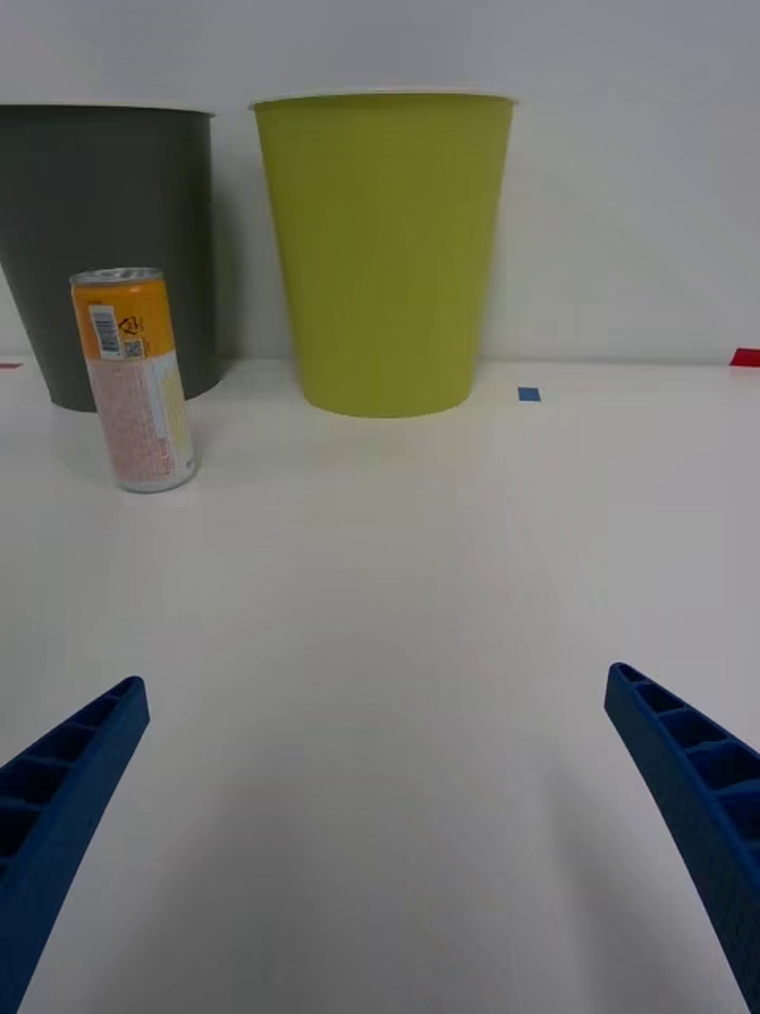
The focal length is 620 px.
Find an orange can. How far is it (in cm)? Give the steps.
Location: (125, 328)
Edges: (93, 386), (178, 371)
Apparent size = √((178 - 93)² + (386 - 371)²) = 86 px
Real size ≈ 5.1 cm
Depth = focal length · real size / apparent size = 620 · 5.1 / 86 = 36.8 cm
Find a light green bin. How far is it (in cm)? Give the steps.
Location: (387, 233)
Edges: (383, 94), (383, 415)
Apparent size = 415 - 94 = 321 px
Real size ≈ 22.6 cm
Depth = focal length · real size / apparent size = 620 · 22.6 / 321 = 43.7 cm
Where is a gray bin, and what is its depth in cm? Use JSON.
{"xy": [64, 192], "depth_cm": 44.7}
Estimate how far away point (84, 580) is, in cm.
32.6
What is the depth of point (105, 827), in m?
0.20
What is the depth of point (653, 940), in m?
0.17
